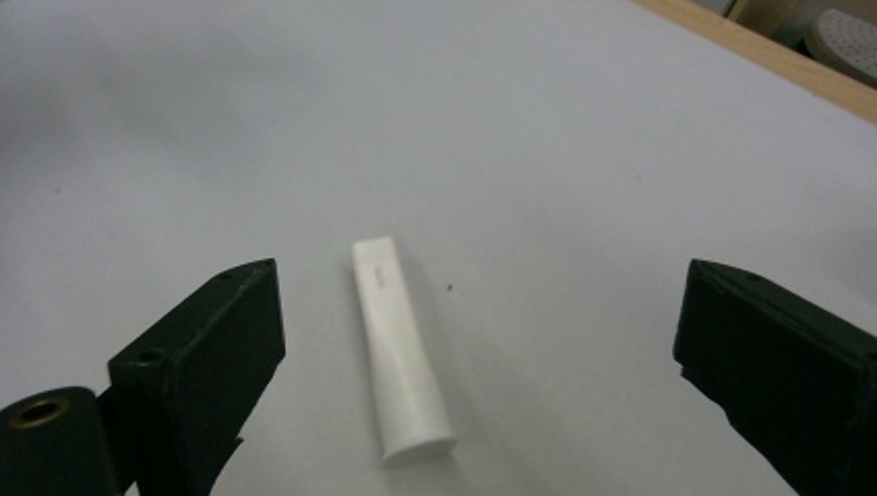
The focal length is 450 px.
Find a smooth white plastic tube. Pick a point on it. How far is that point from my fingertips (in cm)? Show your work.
Where the fingertips would meet: at (473, 273), depth ≈ 11.2 cm
Smooth white plastic tube: at (418, 439), depth ≈ 14.8 cm
Ahead = object depth - fingertip depth = 14.8 - 11.2 = 3.6 cm
Right of the fingertips ≈ -1.5 cm
Down from the fingertips ≈ 5.7 cm
Distance = √(ahead² + right² + down²) = √(3.6² + (-1.5)² + 5.7²) = 6.9 cm
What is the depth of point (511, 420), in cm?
17.3
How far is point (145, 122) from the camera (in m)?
0.256
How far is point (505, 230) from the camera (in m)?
0.227
